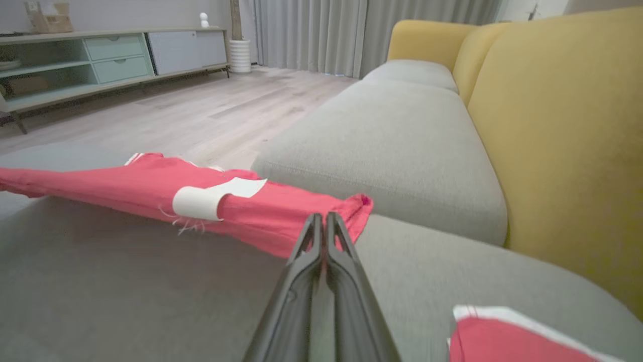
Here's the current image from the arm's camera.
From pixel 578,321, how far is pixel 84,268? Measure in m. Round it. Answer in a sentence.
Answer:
The distance of pixel 578,321 from pixel 84,268 is about 0.5m.
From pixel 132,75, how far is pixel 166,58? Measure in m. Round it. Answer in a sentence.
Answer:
The distance of pixel 132,75 from pixel 166,58 is about 0.3m.
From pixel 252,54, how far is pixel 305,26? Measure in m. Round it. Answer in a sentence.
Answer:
The distance of pixel 252,54 from pixel 305,26 is about 0.8m.
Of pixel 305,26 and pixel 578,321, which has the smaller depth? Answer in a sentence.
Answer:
Between pixel 578,321 and pixel 305,26, the nearer to the camera turns out to be pixel 578,321.
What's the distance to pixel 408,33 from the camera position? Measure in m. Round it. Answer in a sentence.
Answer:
Pixel 408,33 sits 2.2m from the camera.
